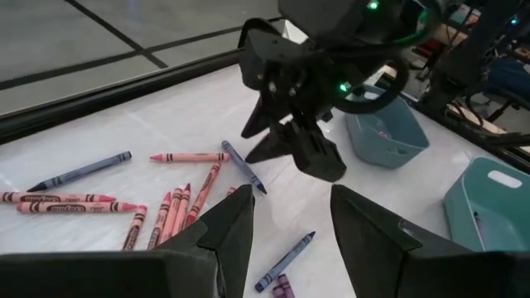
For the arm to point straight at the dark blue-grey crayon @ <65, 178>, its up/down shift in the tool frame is 5.3 centimetres down.
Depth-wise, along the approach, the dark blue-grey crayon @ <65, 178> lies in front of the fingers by 12.7 centimetres.
